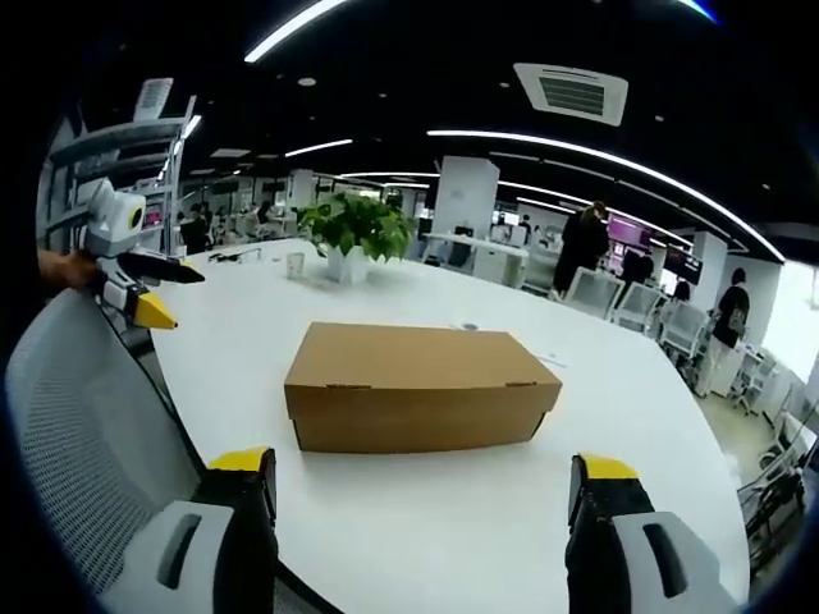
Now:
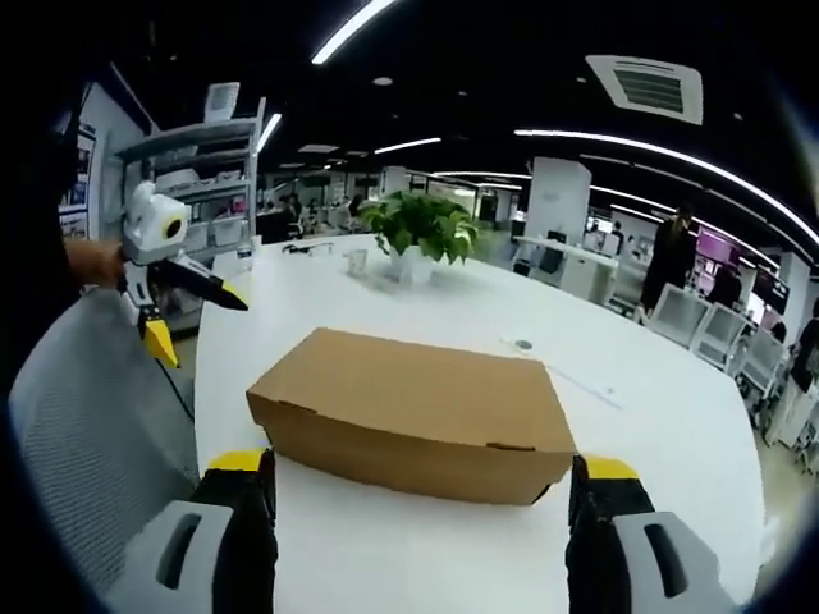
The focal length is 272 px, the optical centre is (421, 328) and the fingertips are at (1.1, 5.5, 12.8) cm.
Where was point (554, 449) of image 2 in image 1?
[547, 381]
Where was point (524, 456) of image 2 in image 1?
[527, 391]
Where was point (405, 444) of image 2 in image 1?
[439, 398]
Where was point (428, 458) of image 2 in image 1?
[454, 409]
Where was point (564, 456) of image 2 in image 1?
[554, 386]
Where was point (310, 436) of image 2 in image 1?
[351, 416]
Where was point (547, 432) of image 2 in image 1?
[536, 373]
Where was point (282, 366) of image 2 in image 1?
[301, 358]
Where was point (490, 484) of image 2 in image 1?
[501, 424]
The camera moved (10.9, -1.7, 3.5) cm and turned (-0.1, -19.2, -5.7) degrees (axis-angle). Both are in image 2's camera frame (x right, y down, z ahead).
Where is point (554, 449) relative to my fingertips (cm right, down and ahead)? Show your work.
Same point in image 1: (547, 381)
Lens distortion: noticeable, but triangulation still works here
Corrected for the turn = (547, 381) rotated by (0.1, 19.2, 5.7) degrees = (675, 415)
Parallax in x = 675 − 554 = 121 px
Pixels from centre = 675 − 421 = 254 px
Depth = (focal length × move right − pixels from centre × move ahead) ÷ parallax = (272 × 10.9 − 254 × 3.5) ÷ 121 = (2964.8 − 889) ÷ 121 = 2075.8 ÷ 121 = 17.2 cm
Right of the camera ≈ 10.0 cm
Down from the camera ≈ 9.1 cm
Offset = (right, down, depth) − fingertips = (10.0, 9.1, 17.2) − (1.1, 5.5, 12.8) = (8.9, 3.6, 4.4) cm
Between the fingers? no
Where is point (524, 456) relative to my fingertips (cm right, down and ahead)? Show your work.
Same point in image 1: (527, 391)
Lens distortion: noticeable, but triangulation still works here
Corrected for the turn = (527, 391) rotated by (0.1, 19.2, 5.7) degrees = (644, 422)
Parallax in x = 644 − 524 = 120 px
Pixels from centre = 644 − 421 = 223 px
Depth = (focal length × move right − pixels from centre × move ahead) ÷ parallax = (272 × 10.9 − 223 × 3.5) ÷ 120 = (2964.8 − 780.5) ÷ 120 = 2184.3 ÷ 120 = 18.2 cm
Right of the camera ≈ 7.9 cm
Down from the camera ≈ 9.8 cm
Offset = (right, down, depth) − fingertips = (7.9, 9.8, 18.2) − (1.1, 5.5, 12.8) = (6.8, 4.3, 5.4) cm
Between the fingers? no
